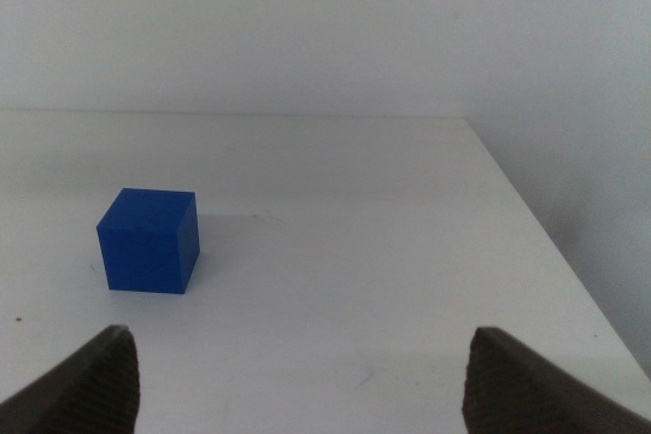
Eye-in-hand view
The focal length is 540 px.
Q: Are the gripper and the blue cube aligned to within 49 millimetres? Answer yes or no.
A: no
Q: Suppose you drive the end effector forward by 400 millimetres. Would you still come up short of the blue cube? Answer yes or no.
A: no
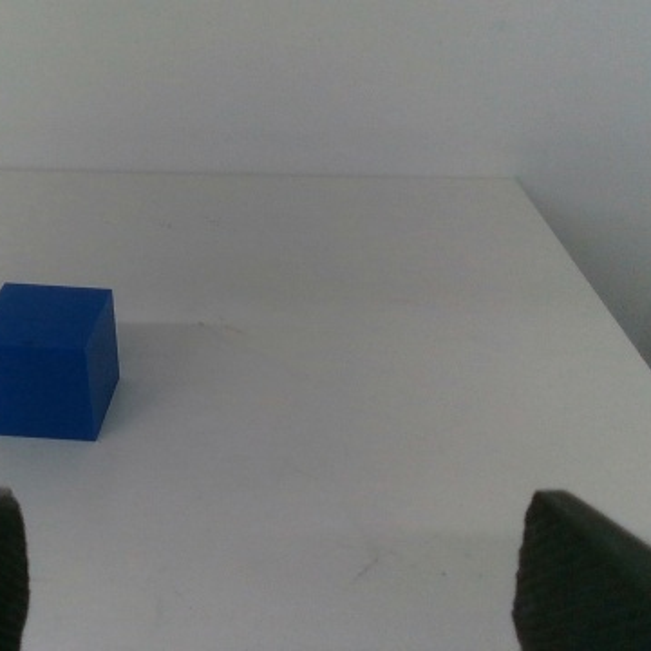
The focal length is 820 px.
Q: Suppose you drive the end effector forward by 100 millimetres. Would you still come up short of the blue cube? Answer yes or no.
A: yes
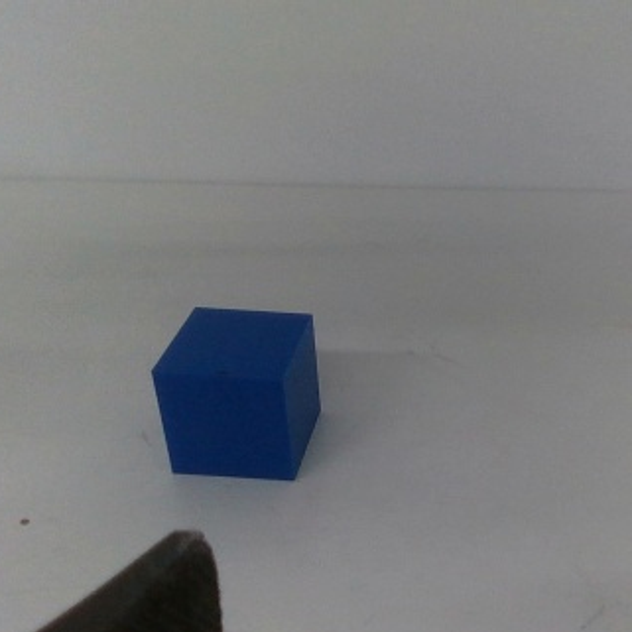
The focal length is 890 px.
Q: Suppose you drive the end effector forward by 500 millimetres. Would you still come up short of the blue cube? Answer yes or no.
A: no
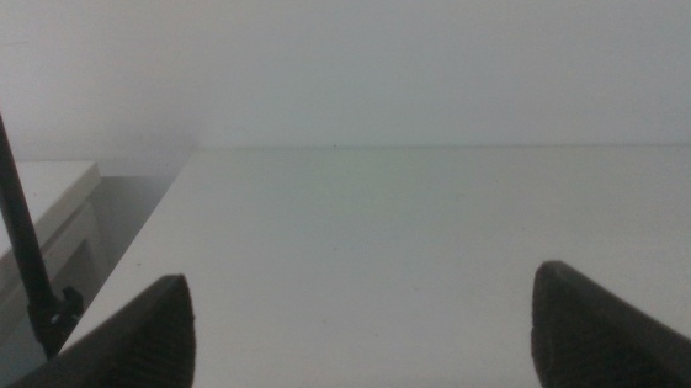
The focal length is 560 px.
Q: Suppose you drive the end effector forward by 200 millimetres. Would you still come up short of the thin dark rod at (x=5, y=192)? Answer yes or no.
A: yes
